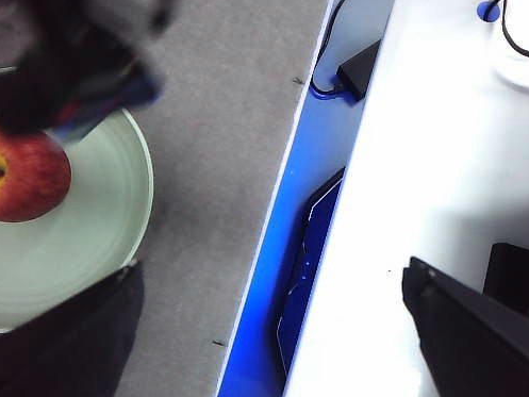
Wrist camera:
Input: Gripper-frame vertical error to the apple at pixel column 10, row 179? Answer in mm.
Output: 47 millimeters down
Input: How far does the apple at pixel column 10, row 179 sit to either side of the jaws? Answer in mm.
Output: 182 millimeters left
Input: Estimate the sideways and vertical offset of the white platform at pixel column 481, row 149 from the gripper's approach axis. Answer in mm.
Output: 168 millimeters right / 45 millimeters down
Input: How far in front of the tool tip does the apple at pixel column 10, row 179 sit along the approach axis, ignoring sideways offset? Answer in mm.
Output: around 198 millimeters
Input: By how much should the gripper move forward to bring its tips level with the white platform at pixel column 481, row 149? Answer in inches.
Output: around 10.4 inches
